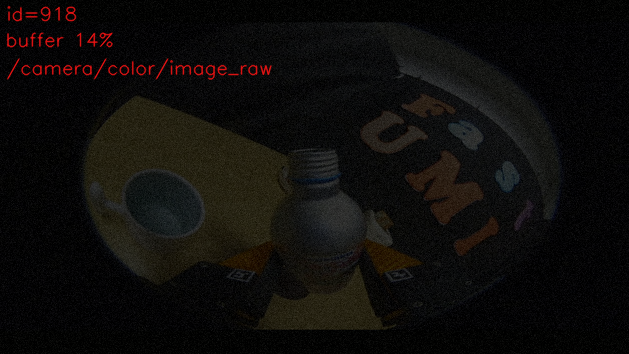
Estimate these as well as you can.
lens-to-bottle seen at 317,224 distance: 9 cm
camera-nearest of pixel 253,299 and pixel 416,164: pixel 253,299
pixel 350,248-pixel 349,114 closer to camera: pixel 350,248
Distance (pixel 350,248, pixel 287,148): 75 cm
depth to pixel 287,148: 79 cm
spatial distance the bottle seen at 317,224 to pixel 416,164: 72 cm
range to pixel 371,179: 72 cm
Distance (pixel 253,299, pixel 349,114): 84 cm
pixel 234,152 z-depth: 38 cm
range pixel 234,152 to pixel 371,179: 58 cm
